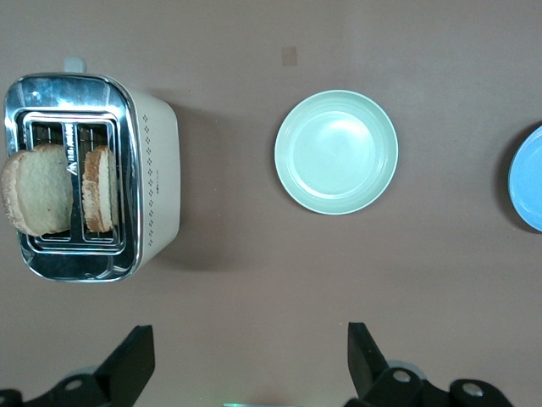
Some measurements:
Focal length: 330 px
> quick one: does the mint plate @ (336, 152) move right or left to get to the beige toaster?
left
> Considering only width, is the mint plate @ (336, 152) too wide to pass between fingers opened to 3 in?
yep
